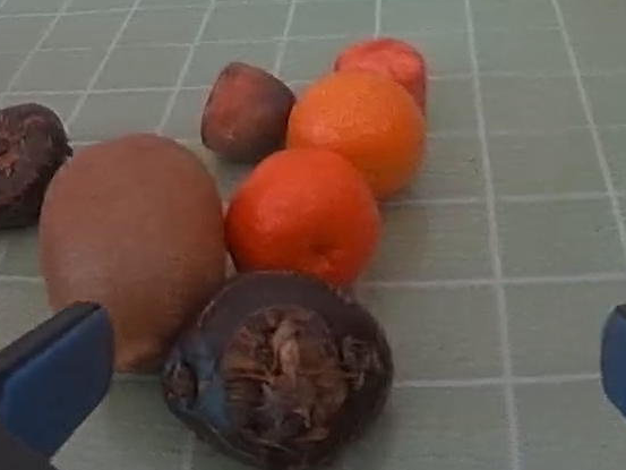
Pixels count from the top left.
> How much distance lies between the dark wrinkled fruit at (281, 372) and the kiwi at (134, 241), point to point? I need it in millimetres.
48mm
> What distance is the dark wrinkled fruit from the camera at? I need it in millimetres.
161mm
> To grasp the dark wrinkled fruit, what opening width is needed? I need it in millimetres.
42mm
